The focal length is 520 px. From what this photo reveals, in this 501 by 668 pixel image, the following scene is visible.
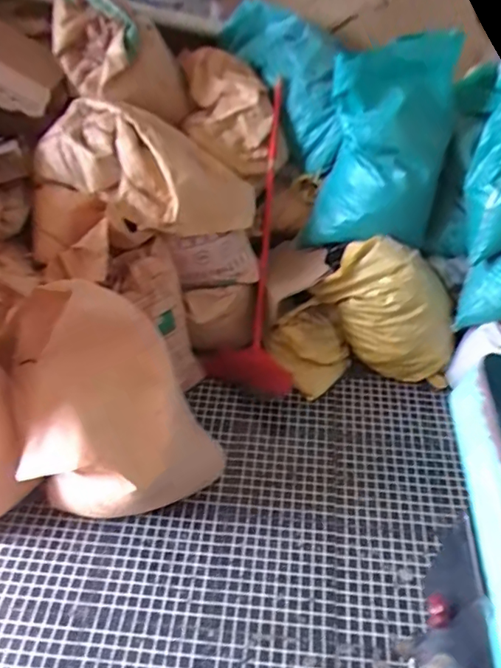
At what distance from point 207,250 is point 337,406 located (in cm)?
64.4

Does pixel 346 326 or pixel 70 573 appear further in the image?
pixel 346 326

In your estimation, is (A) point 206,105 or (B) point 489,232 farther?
(A) point 206,105

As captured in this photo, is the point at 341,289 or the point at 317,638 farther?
the point at 341,289

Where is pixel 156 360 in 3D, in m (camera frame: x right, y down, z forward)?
(-0.250, 0.072, 1.380)

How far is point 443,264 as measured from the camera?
1.700 metres

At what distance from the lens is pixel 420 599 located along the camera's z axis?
1.228 meters

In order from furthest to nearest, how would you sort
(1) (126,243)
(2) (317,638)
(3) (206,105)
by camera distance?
1. (3) (206,105)
2. (1) (126,243)
3. (2) (317,638)

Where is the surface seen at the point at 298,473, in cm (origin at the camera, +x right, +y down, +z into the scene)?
(14.1, 41.0, 149.5)

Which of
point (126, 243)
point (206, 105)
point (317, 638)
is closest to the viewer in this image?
point (317, 638)

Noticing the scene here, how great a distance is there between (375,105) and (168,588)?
1382 mm

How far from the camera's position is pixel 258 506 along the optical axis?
1.423 metres

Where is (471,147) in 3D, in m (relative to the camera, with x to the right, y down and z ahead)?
(0.648, -0.543, 1.541)

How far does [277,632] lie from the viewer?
46.66 inches

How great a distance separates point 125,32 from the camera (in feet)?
4.714

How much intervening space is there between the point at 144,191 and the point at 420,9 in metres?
1.069

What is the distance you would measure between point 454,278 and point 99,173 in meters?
1.137

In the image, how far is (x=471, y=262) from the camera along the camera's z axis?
1.531 m

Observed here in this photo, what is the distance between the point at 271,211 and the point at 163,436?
0.896 m

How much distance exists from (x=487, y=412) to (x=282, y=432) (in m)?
1.186

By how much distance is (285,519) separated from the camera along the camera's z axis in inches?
54.82

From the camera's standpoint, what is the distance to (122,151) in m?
1.483

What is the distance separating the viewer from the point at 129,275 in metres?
1.490
